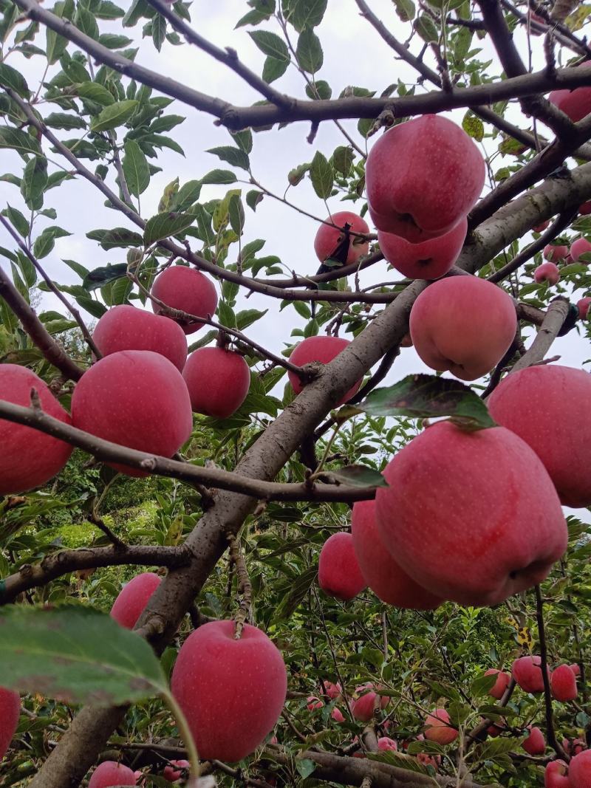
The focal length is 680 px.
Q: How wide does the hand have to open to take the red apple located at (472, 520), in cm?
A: 8.2 cm
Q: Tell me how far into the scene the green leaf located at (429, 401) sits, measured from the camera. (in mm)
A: 286 mm
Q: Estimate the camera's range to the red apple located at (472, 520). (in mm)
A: 284 mm
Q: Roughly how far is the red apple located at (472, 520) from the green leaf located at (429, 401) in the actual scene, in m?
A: 0.053 m
